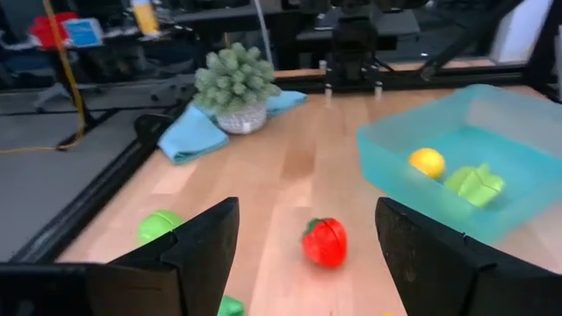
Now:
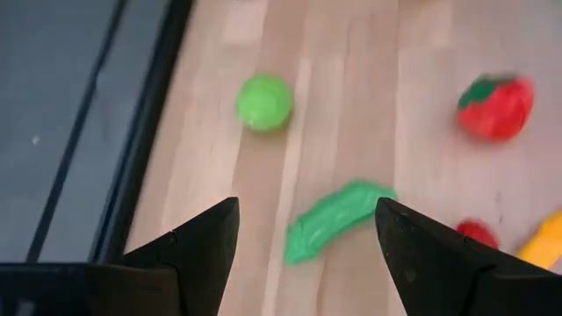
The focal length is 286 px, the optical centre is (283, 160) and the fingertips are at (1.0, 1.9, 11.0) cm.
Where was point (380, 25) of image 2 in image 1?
[266, 189]
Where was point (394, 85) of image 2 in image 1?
[267, 227]
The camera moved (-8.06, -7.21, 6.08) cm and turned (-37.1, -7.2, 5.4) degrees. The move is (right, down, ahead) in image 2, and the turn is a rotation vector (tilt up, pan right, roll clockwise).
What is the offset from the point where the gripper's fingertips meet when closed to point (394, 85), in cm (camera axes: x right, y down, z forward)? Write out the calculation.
Same point in image 1: (267, 227)
Lens distortion: small
With the camera's turn undone = (267, 227) rotated by (37.1, 7.2, -5.4) degrees = (302, 33)
Disparity in x = 302 - 394 = -92 px
Pixels from centre = 302 - 283 = 19 px
Depth = (focal length * move right - pixels from centre * move ahead) / disparity = (286 * (-8.06) - 19 * 6.08) / (-92) = (-2305.16 - 115.52) / (-92) = -2420.68 / (-92) = 26.3 cm
Right of the camera = (x - centre x) * depth / focal length = (394 - 283) * 26.3 / 286 = 10.2 cm
Down from the camera = (y - centre y) * depth / focal length = (85 - 160) * 26.3 / 286 = -6.9 cm
From the fingertips = (right, down, depth) - fingertips = (10.2, -6.9, 26.3) - (1.0, 1.9, 11.0) = (9.2, -8.8, 15.3) cm
Between the fingers? no
